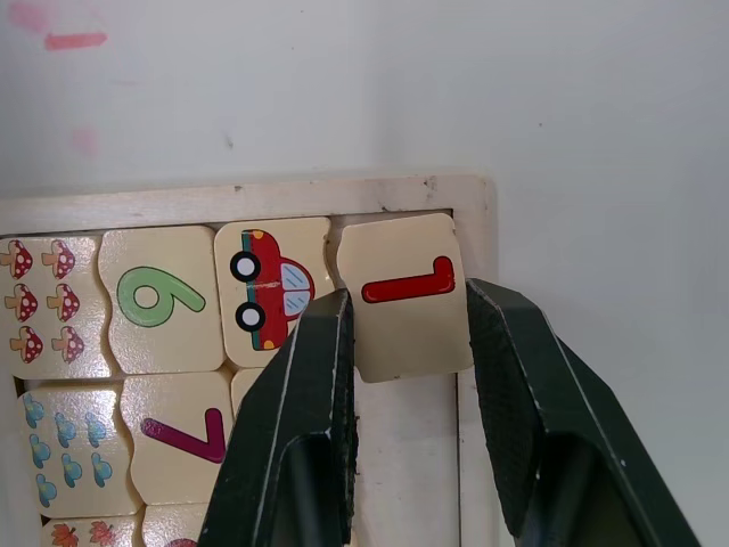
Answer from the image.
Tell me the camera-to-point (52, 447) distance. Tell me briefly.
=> Looks like 0.116 metres.
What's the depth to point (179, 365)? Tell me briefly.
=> 0.111 metres, roughly.
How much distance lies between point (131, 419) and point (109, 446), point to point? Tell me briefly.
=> approx 0.010 metres
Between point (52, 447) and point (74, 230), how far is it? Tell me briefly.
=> About 0.057 metres.
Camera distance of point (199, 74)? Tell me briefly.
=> Point (199, 74) sits about 0.103 metres away.
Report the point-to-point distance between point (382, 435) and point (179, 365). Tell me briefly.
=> About 0.054 metres apart.
